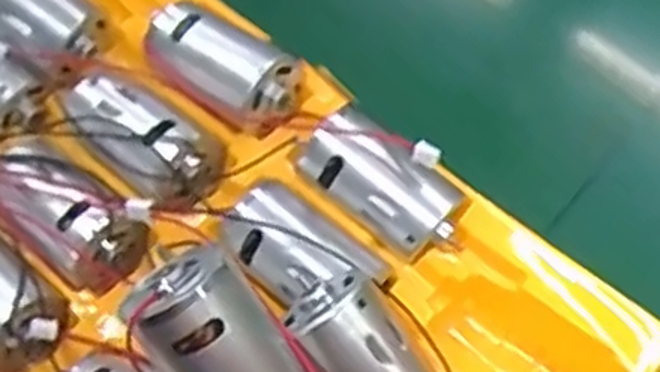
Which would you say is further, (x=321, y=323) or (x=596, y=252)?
(x=596, y=252)

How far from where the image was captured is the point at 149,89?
38.8cm

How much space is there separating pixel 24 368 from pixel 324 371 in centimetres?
11.5

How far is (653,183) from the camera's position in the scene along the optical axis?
0.434 meters

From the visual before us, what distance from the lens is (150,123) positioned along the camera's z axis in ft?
1.239

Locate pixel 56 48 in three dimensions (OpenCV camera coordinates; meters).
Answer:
(-0.107, -0.054, 0.387)

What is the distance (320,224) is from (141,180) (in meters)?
0.068

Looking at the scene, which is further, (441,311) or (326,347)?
(441,311)

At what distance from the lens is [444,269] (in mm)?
361

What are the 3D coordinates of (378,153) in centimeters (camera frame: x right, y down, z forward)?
(1.8, -1.2, 35.5)

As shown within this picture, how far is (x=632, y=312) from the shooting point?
1.099 ft

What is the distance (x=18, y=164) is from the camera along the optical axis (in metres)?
0.367

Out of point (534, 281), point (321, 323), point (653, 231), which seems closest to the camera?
point (321, 323)

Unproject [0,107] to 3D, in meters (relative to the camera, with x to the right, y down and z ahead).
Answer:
(-0.126, -0.030, 0.383)

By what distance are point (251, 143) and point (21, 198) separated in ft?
0.290

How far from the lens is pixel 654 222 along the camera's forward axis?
1.447ft

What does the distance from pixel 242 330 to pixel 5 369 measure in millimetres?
115

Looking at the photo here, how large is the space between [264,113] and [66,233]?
87mm

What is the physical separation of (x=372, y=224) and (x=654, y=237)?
159 millimetres

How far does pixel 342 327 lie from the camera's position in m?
0.298

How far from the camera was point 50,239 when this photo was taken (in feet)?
1.151

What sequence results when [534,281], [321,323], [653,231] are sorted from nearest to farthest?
[321,323]
[534,281]
[653,231]

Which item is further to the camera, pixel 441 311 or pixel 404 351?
pixel 441 311
